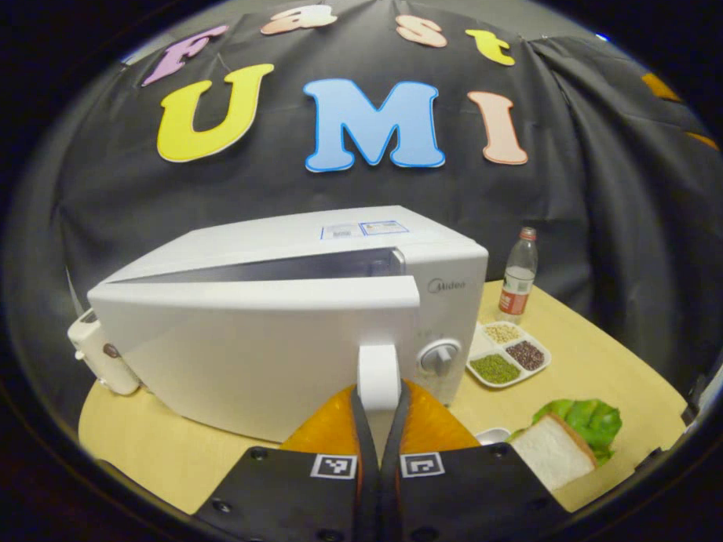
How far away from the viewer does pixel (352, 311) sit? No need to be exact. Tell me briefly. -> From the viewpoint of this photo, pixel (352, 311) is 13 cm away.
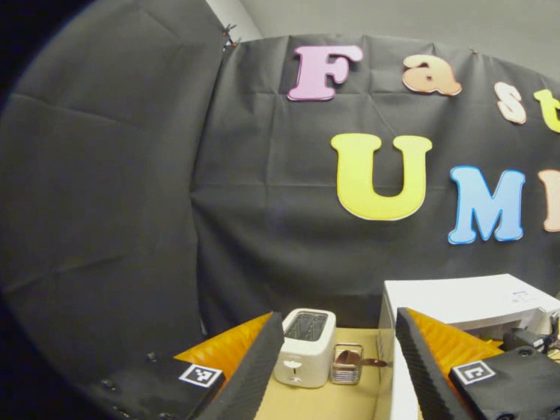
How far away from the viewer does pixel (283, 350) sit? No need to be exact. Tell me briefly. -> From the viewpoint of this photo, pixel (283, 350) is 44 cm away.
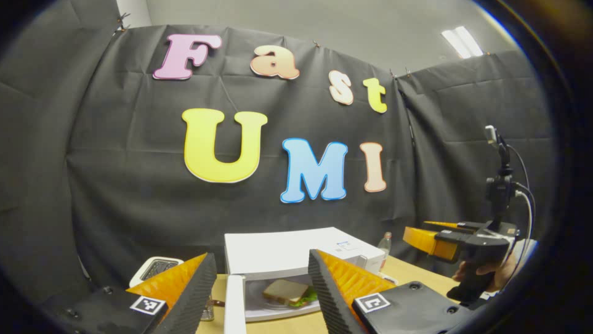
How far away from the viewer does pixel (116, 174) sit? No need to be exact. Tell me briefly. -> From the viewpoint of this photo, pixel (116, 174) is 51 cm away.
